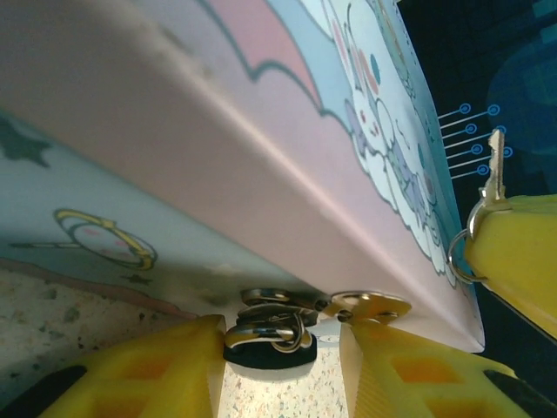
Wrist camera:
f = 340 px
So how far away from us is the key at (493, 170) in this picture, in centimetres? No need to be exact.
9
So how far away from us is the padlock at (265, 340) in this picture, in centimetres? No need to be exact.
8
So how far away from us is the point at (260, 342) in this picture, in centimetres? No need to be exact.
8
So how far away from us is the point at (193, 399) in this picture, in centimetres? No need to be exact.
6
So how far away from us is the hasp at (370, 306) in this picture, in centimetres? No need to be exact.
8
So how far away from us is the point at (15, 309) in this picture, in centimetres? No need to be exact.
7
